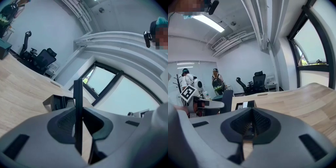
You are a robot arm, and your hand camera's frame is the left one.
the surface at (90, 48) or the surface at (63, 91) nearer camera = the surface at (63, 91)
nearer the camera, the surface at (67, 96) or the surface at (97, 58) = the surface at (67, 96)
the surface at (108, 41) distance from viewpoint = 0.840 meters
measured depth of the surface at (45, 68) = 0.780 meters
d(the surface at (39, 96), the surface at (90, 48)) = 1.939 meters
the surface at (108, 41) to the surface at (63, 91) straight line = 1.313 meters
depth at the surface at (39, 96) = 0.182 meters
